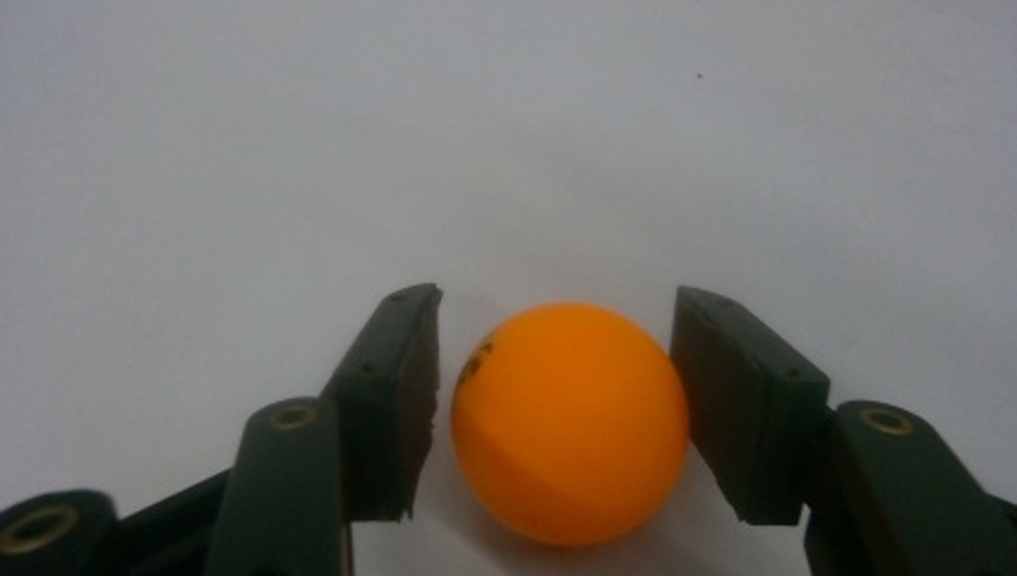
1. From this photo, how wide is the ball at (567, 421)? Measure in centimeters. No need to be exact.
Approximately 4 centimeters
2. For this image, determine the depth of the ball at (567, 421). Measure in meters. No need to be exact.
Approximately 0.08 meters
